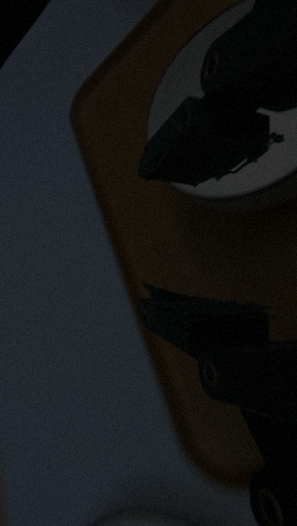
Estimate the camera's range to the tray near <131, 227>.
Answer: 26 centimetres
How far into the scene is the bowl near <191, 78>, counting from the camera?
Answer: 17 centimetres
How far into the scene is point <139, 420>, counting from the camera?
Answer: 22 centimetres
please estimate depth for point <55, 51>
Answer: 39 centimetres
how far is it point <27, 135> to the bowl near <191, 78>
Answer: 30 centimetres
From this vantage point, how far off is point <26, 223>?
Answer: 35 centimetres
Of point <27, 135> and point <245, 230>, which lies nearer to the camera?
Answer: Point <245, 230>
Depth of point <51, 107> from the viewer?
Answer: 37 centimetres
